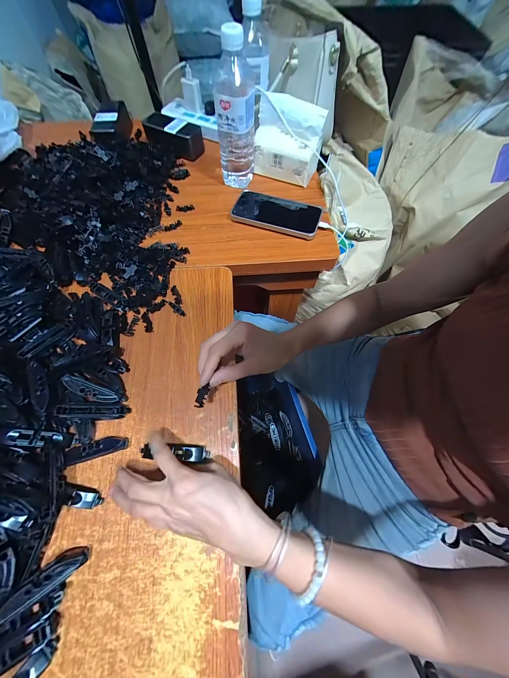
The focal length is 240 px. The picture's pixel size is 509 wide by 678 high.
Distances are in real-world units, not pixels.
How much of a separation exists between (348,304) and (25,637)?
0.515m

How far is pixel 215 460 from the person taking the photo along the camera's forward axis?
30.3cm

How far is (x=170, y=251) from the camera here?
1.415 ft

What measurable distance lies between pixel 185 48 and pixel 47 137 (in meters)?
1.136

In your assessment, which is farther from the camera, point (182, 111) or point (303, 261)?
point (182, 111)

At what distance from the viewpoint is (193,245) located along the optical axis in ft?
1.466

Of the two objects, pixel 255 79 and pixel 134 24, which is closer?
pixel 255 79

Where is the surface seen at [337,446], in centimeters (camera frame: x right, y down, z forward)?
(15.5, 20.1, 44.7)

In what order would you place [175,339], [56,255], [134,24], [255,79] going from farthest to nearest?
1. [134,24]
2. [255,79]
3. [56,255]
4. [175,339]

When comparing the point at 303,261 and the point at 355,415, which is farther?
the point at 303,261

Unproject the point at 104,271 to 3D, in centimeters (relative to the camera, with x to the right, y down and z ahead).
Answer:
(-25.7, -11.6, 41.1)

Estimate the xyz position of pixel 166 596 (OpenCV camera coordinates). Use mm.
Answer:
(-92, 269, 251)

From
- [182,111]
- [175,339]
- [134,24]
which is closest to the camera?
[175,339]

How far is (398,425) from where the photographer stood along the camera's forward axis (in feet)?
1.043

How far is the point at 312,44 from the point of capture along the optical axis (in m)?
0.426

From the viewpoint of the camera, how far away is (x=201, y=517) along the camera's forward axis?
0.224 meters

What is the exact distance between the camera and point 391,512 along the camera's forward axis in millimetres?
366

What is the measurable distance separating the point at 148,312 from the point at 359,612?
0.423m

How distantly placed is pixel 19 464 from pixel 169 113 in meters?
0.734

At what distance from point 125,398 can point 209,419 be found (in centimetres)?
11.8

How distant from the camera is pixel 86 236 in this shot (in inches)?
15.76

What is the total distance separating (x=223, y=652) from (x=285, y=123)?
76.1 centimetres

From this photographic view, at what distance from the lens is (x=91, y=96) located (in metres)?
1.125
